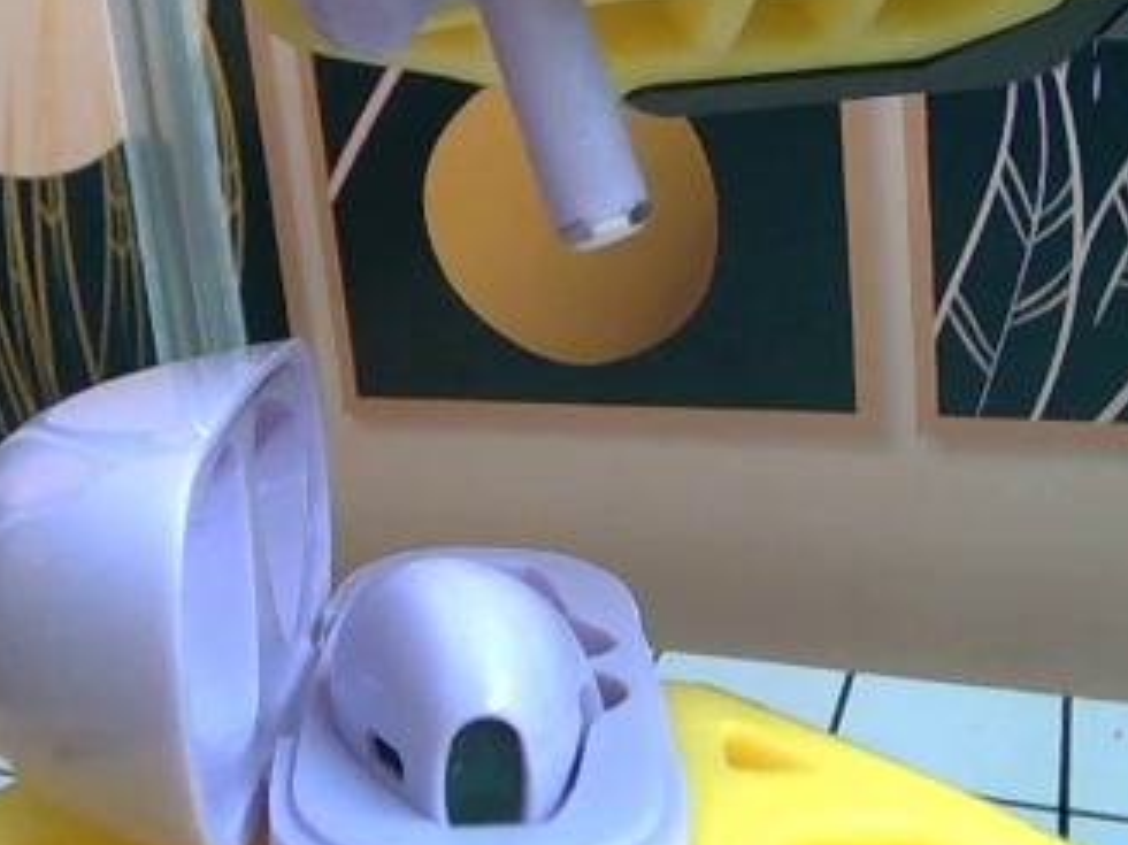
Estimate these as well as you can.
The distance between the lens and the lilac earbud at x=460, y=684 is seven centimetres.
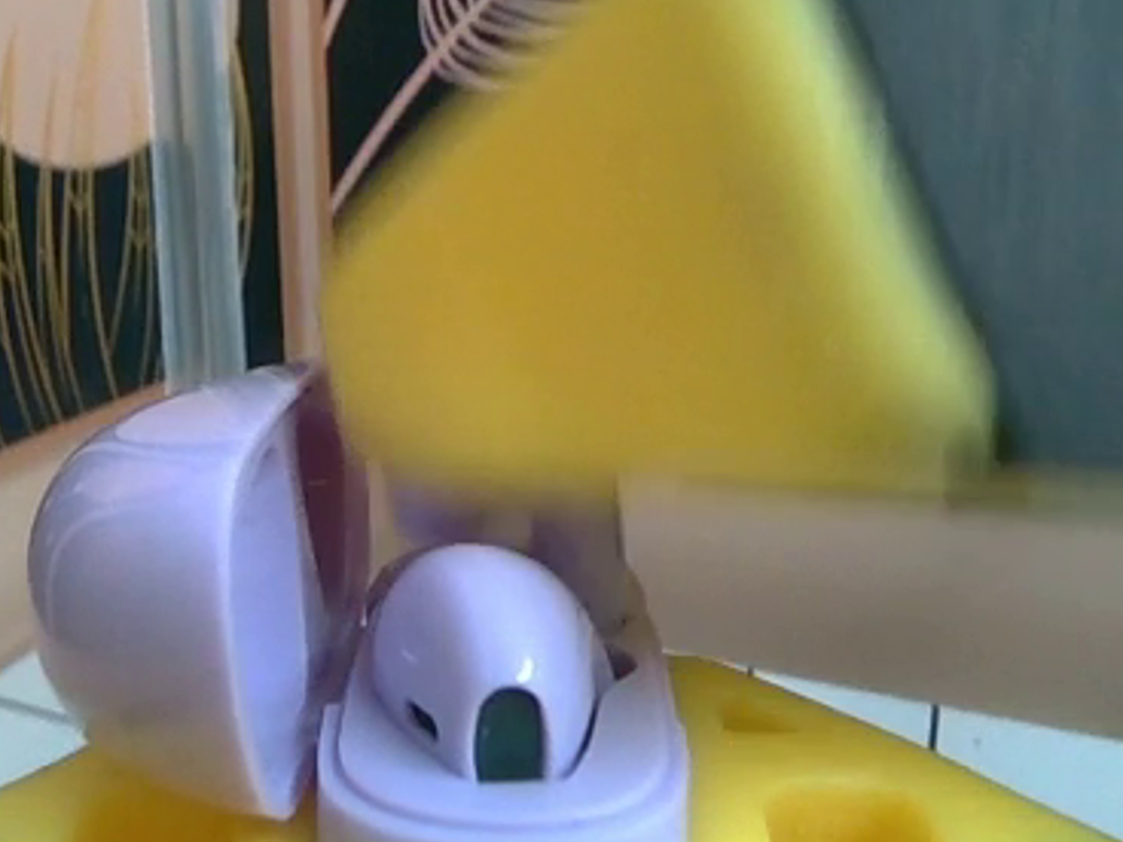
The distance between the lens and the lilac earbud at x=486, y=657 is seven centimetres.
